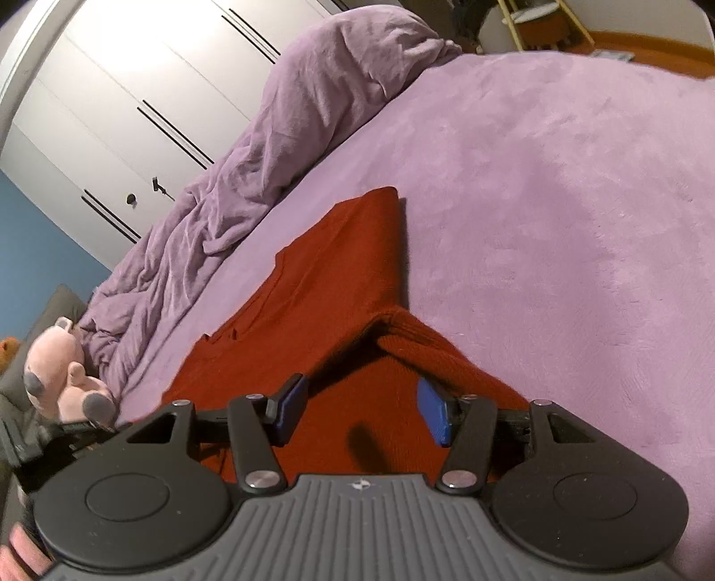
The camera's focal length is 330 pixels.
1. Which is nearer to us in this shot, the spot at x=443, y=304 or the spot at x=111, y=258?
The spot at x=443, y=304 is the nearer one.
2. Which is nearer to us in this shot, the spot at x=453, y=207 or the spot at x=135, y=357?
The spot at x=453, y=207 is the nearer one.
3. Which is nearer to us in this shot, the spot at x=184, y=335 or the spot at x=455, y=242?
The spot at x=455, y=242 is the nearer one.
4. The spot at x=566, y=166 — depth? Roughly is fine.
Maybe 18 centimetres.
5. Please estimate how far the spot at x=453, y=207 lies from the spot at x=111, y=258. Roughly is fine.
Straight line: 281 centimetres.
